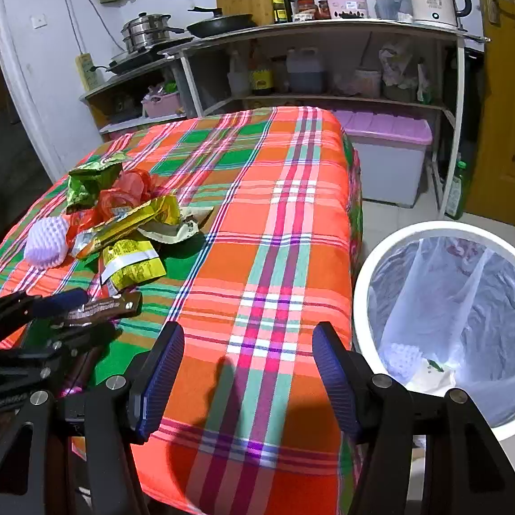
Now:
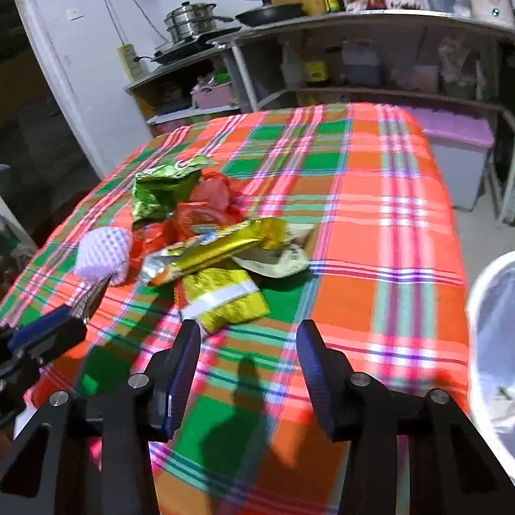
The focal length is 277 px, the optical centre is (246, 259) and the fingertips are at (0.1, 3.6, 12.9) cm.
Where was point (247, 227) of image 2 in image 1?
[149, 205]
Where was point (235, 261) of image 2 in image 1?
[141, 233]
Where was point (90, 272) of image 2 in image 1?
[37, 256]
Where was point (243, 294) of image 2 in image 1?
[145, 259]
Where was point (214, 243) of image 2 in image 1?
[125, 219]
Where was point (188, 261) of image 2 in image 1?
[106, 235]
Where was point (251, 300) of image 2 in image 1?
[151, 263]
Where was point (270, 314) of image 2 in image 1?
[167, 274]
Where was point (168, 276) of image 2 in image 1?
[92, 249]
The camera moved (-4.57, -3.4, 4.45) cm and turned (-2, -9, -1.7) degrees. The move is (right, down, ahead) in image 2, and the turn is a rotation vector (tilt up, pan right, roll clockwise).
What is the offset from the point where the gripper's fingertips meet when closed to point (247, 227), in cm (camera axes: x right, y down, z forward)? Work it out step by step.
Match in image 1: (149, 205)
Lens distortion: too large to triangulate
Depth ≈ 18.5 cm
Right of the camera = (x - centre x) × depth / focal length = (247 - 246) × 18.5 / 277 = 0.1 cm
Down from the camera = (y - centre y) × depth / focal length = (227 - 259) × 18.5 / 277 = -2.1 cm
Offset = (right, down, depth) - fingertips = (0.1, -2.1, 18.5) - (0.1, 3.6, 12.9) = (0.0, -5.7, 5.6) cm
Is that point where the fingertips would close? no
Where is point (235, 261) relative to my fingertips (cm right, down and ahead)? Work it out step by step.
Match in image 1: (141, 233)
Lens distortion: too large to triangulate
Depth ≈ 19.7 cm
Right of the camera = (x - centre x) × depth / focal length = (235 - 246) × 19.7 / 277 = -0.8 cm
Down from the camera = (y - centre y) × depth / focal length = (261 - 259) × 19.7 / 277 = 0.1 cm
Offset = (right, down, depth) - fingertips = (-0.8, 0.1, 19.7) - (0.1, 3.6, 12.9) = (-0.9, -3.5, 6.8) cm
Is that point where the fingertips would close? no
